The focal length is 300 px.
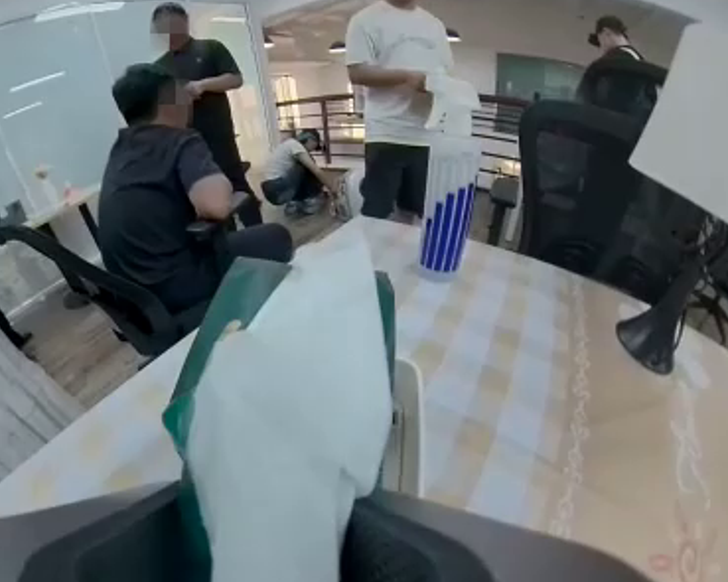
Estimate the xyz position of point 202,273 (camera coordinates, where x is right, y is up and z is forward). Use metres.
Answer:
(-0.500, 0.070, 0.852)

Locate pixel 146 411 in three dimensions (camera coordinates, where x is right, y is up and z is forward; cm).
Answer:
(-20.4, -11.4, 21.9)

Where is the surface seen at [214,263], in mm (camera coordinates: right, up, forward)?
(-462, 100, 864)

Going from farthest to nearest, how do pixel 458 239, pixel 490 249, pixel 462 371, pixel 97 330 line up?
1. pixel 97 330
2. pixel 490 249
3. pixel 458 239
4. pixel 462 371

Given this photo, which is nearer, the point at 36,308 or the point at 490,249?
the point at 490,249

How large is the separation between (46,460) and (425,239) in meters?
0.519

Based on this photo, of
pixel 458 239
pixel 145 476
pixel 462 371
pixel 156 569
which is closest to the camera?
pixel 156 569

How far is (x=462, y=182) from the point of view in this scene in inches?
14.35

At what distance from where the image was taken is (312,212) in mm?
2851

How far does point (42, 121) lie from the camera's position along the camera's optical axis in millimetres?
1422

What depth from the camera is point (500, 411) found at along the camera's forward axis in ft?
0.873

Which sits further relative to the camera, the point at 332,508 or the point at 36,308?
the point at 36,308

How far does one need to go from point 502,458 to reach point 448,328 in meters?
0.158

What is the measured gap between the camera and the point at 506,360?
32.2 centimetres

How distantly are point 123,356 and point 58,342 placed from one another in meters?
0.693

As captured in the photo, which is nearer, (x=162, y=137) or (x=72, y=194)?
(x=162, y=137)

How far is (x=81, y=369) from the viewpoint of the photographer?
3.725 feet

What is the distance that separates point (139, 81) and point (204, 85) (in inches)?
35.90

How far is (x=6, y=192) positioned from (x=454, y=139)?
309.4 cm

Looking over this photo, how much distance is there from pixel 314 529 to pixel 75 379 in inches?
73.91

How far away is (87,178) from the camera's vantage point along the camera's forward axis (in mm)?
1916

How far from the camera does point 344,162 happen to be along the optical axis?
13.532 ft

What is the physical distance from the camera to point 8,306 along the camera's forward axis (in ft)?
4.635
